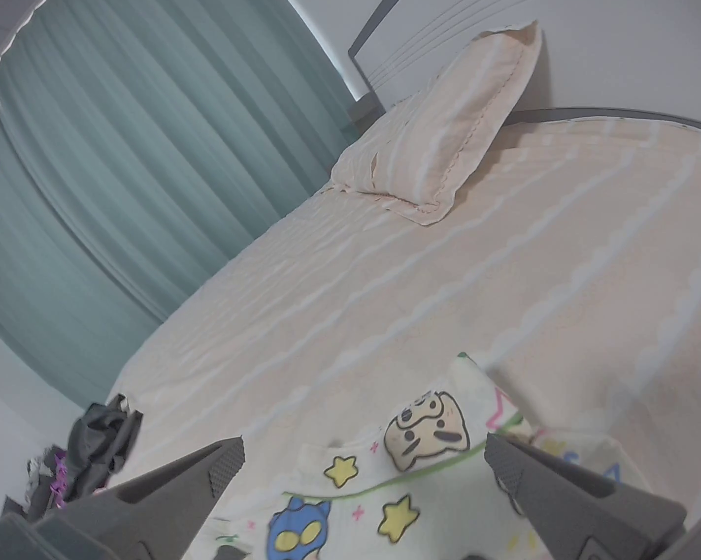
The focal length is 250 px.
Input: Compute the depth of the point at x=135, y=259 in camera coordinates. Give it in inches. A rough figure will do. Return JSON.
Output: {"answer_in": 50}
Input: In the actual world, the point at x=384, y=373 is how far from the point at x=407, y=455 (inches)? A rough figure will do. Return JSON.
Output: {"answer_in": 3}
Input: Please tell me the depth of the point at x=442, y=247 as seen from the camera. Give it in inches. A rough figure will do. Return JSON.
Output: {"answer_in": 11}
Input: How far into the scene is the point at x=384, y=373, counting from the camera (inches)? A rough figure will do. Return JSON.
Output: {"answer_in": 8}
Input: What depth does the camera see the point at x=454, y=282 at (inches)? A rough figure will do. Return JSON.
Output: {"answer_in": 9}
Input: For this image, determine the depth of the point at x=584, y=221. Give it in inches. A rough figure will do. Return JSON.
Output: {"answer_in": 7}
